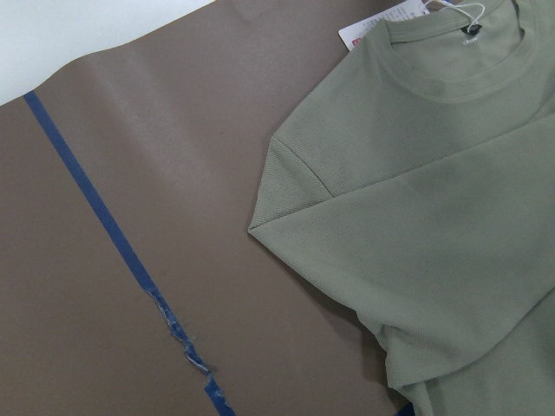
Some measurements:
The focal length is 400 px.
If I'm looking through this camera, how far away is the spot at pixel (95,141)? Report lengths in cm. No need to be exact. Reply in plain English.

The distance from the camera to the spot at pixel (95,141) is 34 centimeters.

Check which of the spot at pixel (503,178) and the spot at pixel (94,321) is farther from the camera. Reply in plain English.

Measured from the camera, the farther of the spot at pixel (503,178) and the spot at pixel (94,321) is the spot at pixel (503,178).

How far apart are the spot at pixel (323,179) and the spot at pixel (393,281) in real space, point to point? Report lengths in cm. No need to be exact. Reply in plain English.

The distance from the spot at pixel (323,179) to the spot at pixel (393,281) is 11 centimeters.

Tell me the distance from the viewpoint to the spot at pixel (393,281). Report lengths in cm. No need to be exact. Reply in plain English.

The range from the camera to the spot at pixel (393,281) is 35 centimeters.

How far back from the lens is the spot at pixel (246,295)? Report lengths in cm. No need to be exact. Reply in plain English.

Measured from the camera, the spot at pixel (246,295) is 33 centimeters away.

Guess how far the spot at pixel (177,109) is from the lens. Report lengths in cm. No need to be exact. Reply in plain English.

The depth of the spot at pixel (177,109) is 36 centimeters.

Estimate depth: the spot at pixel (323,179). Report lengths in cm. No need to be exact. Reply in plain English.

From the viewpoint of this photo, the spot at pixel (323,179) is 36 centimeters away.

